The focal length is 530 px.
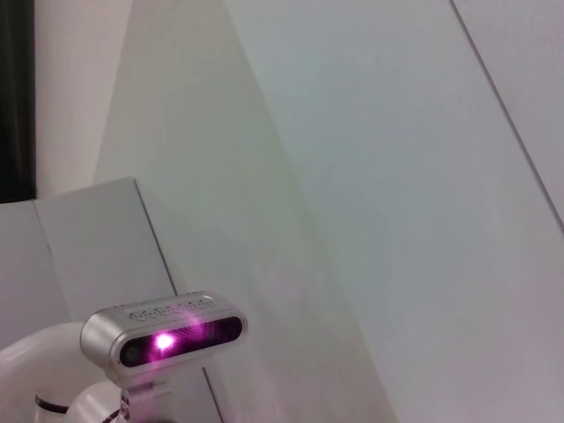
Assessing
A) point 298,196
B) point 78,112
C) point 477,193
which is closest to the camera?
point 477,193

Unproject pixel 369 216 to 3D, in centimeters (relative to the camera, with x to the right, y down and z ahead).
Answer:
(10.1, 0.4, 66.0)

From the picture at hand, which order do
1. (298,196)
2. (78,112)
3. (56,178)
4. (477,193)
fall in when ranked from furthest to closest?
(56,178) → (78,112) → (298,196) → (477,193)

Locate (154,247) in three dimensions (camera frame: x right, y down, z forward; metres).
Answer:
(-0.369, 0.095, 1.480)

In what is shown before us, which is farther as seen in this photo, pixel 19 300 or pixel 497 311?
pixel 19 300

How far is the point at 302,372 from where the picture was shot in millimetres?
1020

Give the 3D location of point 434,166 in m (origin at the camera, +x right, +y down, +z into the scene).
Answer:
(0.150, -0.048, 0.550)

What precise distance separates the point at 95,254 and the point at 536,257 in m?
1.19

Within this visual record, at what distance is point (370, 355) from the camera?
74.6 cm

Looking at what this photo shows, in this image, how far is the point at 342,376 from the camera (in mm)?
914

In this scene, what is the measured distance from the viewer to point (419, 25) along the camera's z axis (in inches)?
20.66

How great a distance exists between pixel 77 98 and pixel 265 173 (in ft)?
3.74

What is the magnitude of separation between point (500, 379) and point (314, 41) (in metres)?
0.44

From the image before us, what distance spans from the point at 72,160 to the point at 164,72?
3.289 ft

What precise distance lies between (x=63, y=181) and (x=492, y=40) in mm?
2098

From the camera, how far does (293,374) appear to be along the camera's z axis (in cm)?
105.1

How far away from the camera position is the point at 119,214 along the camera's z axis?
1.47 meters

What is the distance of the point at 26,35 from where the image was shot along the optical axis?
6.973 ft

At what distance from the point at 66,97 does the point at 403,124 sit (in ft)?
5.51

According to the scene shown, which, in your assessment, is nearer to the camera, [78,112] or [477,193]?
[477,193]

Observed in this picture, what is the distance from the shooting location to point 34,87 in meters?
2.35

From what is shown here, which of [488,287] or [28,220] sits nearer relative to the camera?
[488,287]

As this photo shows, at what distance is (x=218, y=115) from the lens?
1056 millimetres
